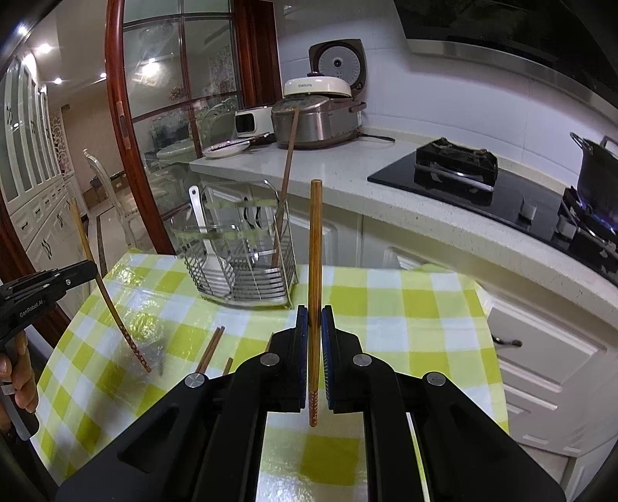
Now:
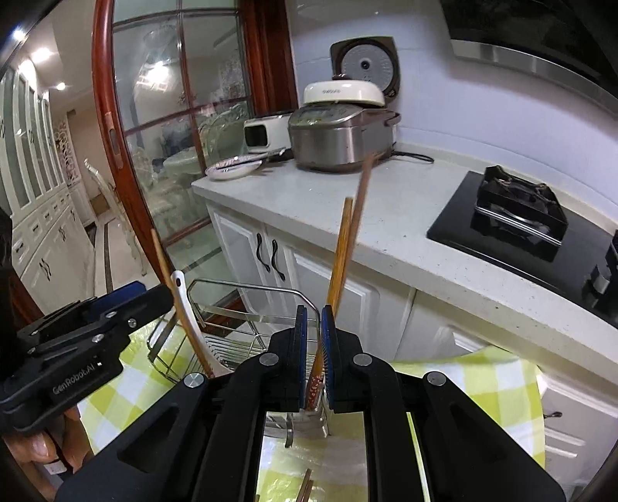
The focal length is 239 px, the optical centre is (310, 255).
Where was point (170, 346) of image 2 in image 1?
[174, 269]
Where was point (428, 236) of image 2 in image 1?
[371, 180]
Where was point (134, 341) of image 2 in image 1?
[143, 271]
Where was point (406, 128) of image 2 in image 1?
[372, 115]
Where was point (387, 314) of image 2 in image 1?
[345, 247]
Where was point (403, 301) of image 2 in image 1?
[354, 232]
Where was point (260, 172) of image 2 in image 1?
[248, 151]
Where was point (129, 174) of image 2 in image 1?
[136, 155]
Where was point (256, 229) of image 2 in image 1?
[243, 194]
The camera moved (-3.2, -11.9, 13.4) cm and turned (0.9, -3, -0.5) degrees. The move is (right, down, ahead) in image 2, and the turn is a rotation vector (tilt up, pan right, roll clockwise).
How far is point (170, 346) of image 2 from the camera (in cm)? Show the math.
Same point in image 1: (174, 269)
Lens distortion: too large to triangulate
Depth ~ 32.8 cm
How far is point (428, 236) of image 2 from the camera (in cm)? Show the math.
Same point in image 1: (371, 180)
Lens distortion: too large to triangulate
Depth ~ 33.5 cm
